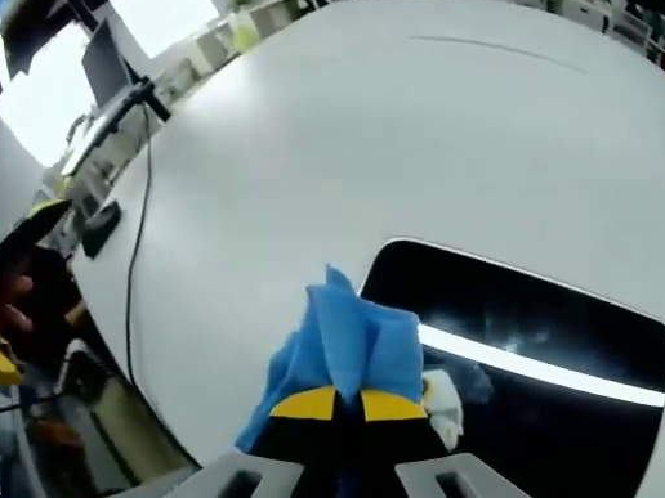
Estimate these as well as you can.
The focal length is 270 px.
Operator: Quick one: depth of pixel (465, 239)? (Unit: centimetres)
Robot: Around 15.0 cm.
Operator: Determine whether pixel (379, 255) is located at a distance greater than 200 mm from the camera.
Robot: No.
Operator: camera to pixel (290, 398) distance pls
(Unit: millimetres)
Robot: Around 92 mm.
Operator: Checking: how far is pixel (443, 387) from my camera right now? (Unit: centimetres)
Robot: Around 11.0 cm.
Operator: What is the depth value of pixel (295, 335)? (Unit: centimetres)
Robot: Around 13.1 cm.
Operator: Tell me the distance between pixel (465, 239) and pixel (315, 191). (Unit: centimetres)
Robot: Around 11.5 cm.
